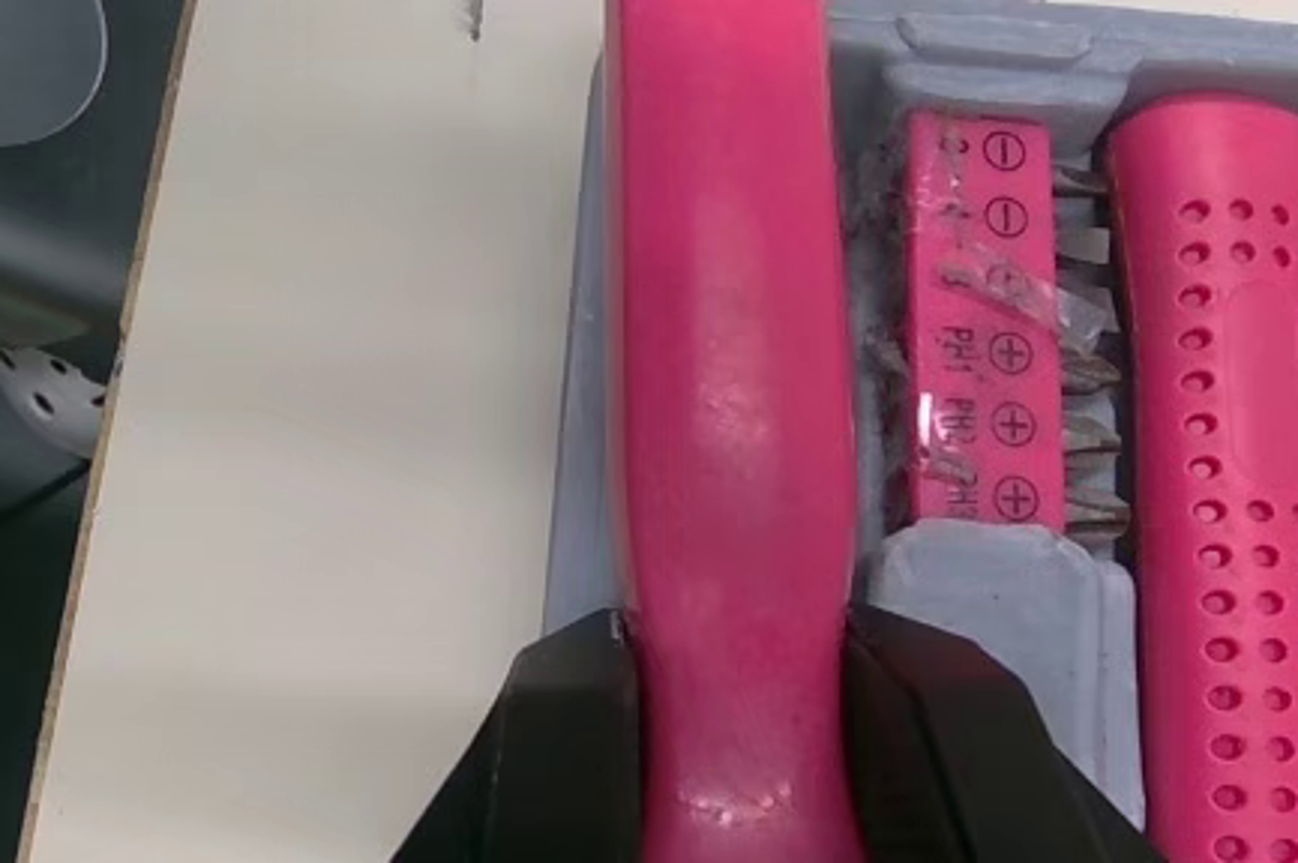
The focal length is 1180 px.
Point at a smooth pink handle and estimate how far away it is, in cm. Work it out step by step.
Location: (732, 406)
Edges: (612, 409), (849, 403)
Apparent size = √((849 - 612)² + (409 - 403)²) = 237 px
True size ≈ 1.9 cm
Depth = focal length · true size / apparent size = 1180 · 1.9 / 237 = 9.5 cm
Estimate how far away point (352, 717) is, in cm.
12.9
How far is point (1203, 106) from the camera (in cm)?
12.3
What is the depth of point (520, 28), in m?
0.147
